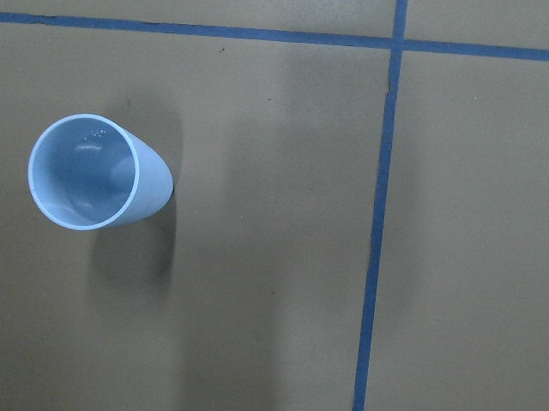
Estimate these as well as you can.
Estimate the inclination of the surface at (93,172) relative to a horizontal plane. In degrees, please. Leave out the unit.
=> 69
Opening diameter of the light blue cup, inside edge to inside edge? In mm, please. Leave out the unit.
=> 75
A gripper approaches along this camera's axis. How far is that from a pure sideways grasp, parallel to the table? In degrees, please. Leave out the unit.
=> 85
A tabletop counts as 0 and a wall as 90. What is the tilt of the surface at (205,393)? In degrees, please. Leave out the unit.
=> 0
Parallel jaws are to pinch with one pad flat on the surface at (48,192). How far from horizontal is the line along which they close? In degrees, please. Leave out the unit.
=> 5
